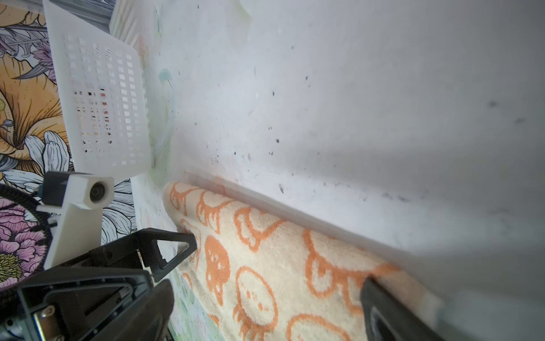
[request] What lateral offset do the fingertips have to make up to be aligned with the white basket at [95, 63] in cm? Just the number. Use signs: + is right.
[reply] -24.1
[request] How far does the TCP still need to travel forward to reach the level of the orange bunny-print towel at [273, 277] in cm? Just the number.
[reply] 2.7
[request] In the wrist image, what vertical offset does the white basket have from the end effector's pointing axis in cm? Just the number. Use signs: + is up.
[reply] 10.5
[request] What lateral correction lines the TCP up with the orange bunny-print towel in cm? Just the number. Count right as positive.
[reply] 0.6
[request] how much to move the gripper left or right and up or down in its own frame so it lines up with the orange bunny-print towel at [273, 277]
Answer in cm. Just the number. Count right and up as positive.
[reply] [0.6, -2.7]
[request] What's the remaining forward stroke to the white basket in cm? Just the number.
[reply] 25.5
